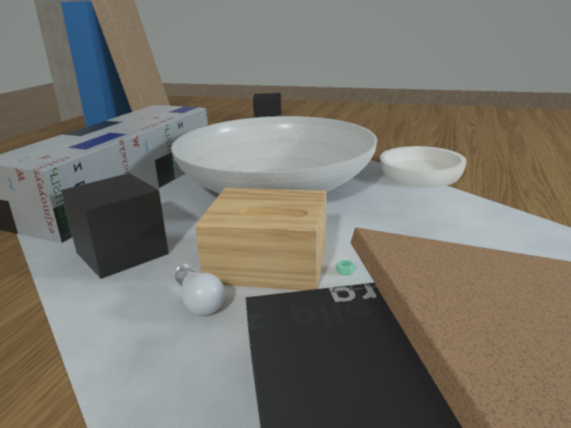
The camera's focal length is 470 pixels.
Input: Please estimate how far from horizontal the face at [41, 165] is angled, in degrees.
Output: 1
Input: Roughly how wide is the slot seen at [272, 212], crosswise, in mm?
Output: 11
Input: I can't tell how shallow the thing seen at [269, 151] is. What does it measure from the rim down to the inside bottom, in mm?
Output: 40
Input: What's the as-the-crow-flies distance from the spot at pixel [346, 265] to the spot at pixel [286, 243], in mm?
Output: 49
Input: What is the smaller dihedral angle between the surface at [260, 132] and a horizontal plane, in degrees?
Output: 56
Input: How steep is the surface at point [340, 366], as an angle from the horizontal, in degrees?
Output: 0
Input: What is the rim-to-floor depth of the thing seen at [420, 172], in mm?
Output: 11
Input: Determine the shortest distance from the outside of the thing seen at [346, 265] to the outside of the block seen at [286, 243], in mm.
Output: 9
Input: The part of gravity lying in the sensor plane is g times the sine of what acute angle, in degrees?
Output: 66
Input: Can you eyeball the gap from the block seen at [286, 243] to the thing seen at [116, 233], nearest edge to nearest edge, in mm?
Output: 33
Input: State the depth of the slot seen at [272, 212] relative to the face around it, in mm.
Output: 4
